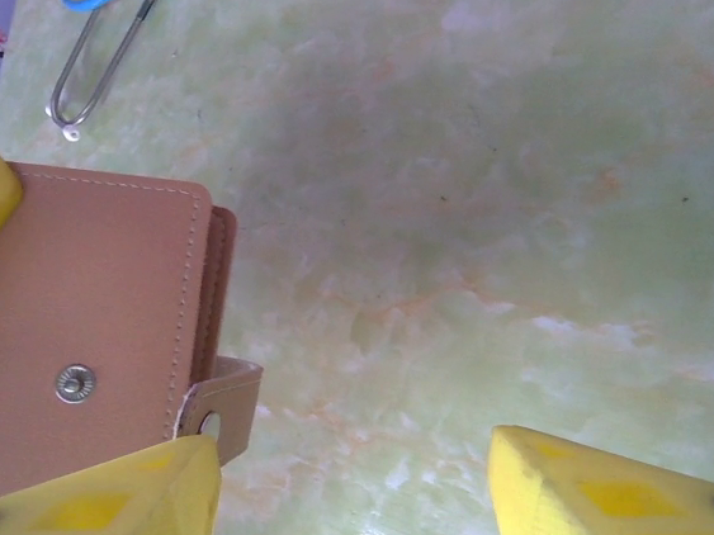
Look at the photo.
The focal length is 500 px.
Q: depth from camera for point <194, 455>
A: Approx. 81 millimetres
Q: depth from camera for point <675, 52>
A: Approx. 188 millimetres
Q: depth from camera for point <374, 308>
A: Approx. 234 millimetres
Q: depth from camera for point <509, 493>
A: Approx. 84 millimetres
